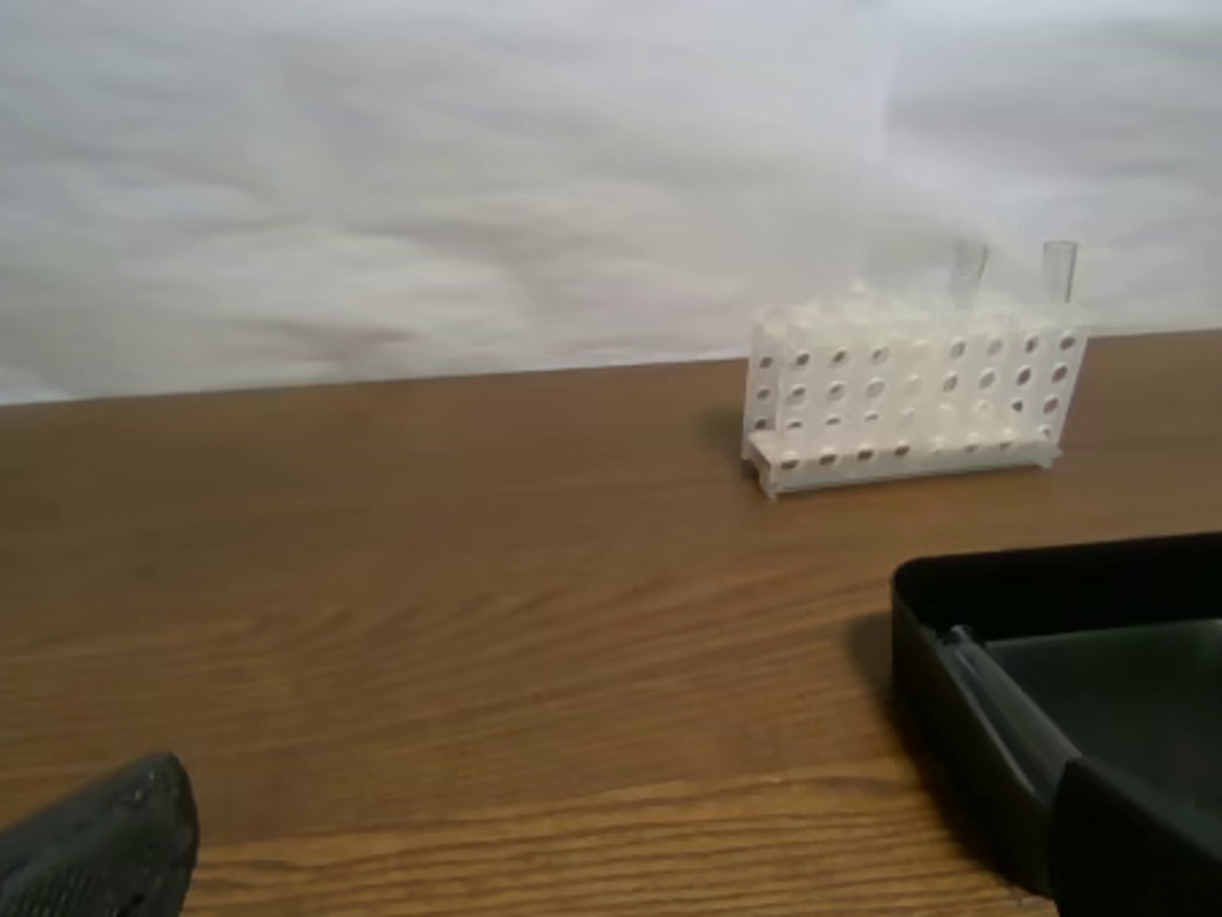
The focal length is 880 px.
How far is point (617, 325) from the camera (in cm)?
62.9
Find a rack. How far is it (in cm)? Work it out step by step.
Location: (917, 398)
Endpoints: (747, 385), (1086, 348)
Apparent span = sqrt((1086 - 747)^2 + (385 - 348)^2) = 341 px
Real span: about 18.4 cm
Distance from the camera = focal length * real span / apparent span = 880 * 18.4 / 341 = 47.5 cm
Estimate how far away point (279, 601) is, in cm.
40.6
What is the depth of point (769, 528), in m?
0.457
